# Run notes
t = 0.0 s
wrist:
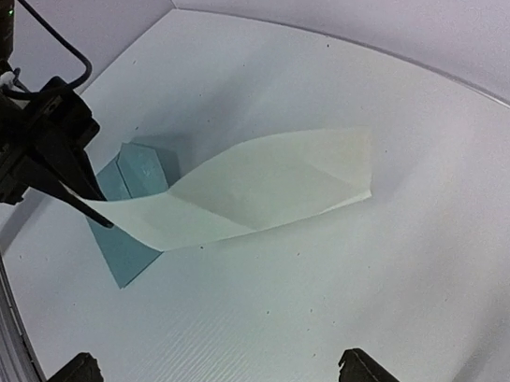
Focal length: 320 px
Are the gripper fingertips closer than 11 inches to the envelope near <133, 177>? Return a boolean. false
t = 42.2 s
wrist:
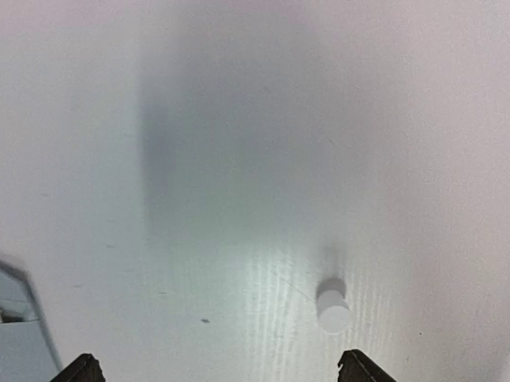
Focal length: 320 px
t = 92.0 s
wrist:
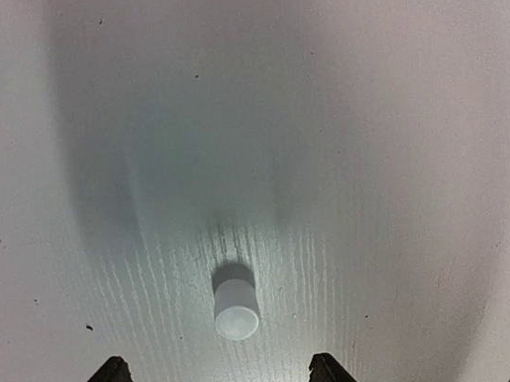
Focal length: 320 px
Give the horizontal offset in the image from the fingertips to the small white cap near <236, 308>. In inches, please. right 0.3 inches
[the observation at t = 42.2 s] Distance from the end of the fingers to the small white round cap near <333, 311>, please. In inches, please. roughly 4.1 inches
